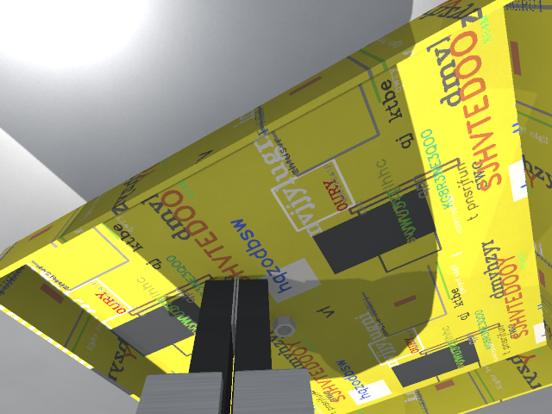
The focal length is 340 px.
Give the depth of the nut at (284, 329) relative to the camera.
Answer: roughly 0.169 metres
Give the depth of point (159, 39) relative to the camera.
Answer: roughly 0.102 metres
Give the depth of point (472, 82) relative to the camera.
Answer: roughly 0.113 metres
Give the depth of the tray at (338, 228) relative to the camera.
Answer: roughly 0.141 metres
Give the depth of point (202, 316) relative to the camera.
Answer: roughly 0.130 metres
